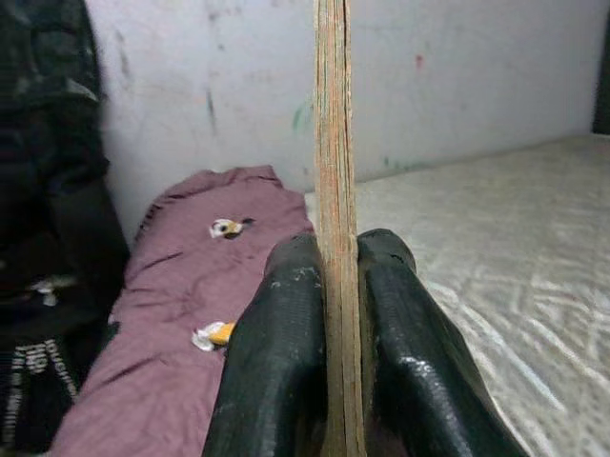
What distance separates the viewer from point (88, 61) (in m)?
1.121

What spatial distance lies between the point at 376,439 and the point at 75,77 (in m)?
1.331

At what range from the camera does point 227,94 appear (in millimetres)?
1253

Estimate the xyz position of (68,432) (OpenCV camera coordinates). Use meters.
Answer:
(-0.349, 0.302, 0.571)

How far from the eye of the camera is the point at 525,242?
0.852 meters

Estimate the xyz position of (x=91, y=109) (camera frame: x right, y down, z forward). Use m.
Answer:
(-0.592, -0.328, 1.075)

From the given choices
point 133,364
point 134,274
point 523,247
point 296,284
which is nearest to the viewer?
point 296,284

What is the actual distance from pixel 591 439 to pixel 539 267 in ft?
1.254

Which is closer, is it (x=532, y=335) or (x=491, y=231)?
(x=532, y=335)

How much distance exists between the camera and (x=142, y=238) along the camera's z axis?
1105 mm

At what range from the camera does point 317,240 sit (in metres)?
0.089

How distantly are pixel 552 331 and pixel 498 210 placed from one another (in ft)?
1.585

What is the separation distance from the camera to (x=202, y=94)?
48.80 inches

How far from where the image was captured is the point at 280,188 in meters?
1.233

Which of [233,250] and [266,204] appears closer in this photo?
[233,250]

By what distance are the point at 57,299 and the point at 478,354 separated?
100.8 cm

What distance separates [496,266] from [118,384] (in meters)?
0.727

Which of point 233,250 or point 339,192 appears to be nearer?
point 339,192

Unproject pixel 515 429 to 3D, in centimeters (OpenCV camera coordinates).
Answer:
(25.0, 24.2, 46.2)

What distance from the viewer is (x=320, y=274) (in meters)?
0.077

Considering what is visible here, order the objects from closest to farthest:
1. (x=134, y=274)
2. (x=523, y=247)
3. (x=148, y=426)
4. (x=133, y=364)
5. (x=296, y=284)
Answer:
(x=296, y=284) < (x=148, y=426) < (x=133, y=364) < (x=523, y=247) < (x=134, y=274)

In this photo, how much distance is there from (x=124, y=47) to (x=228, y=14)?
324 millimetres

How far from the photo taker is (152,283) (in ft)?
2.930
